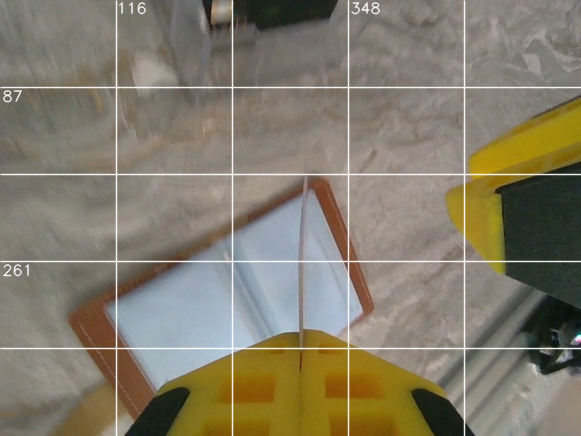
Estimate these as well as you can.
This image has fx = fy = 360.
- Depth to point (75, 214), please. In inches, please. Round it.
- about 7 inches
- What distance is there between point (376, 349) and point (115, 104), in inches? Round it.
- about 9 inches
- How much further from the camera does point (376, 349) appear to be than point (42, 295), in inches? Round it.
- about 4 inches
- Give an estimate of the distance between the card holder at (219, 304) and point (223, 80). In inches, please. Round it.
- about 5 inches
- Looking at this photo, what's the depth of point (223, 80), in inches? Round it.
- about 8 inches
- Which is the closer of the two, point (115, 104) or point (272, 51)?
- point (115, 104)
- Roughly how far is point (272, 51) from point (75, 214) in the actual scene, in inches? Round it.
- about 5 inches
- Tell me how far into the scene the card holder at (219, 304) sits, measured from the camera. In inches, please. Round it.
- about 8 inches
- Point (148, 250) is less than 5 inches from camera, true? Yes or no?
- no
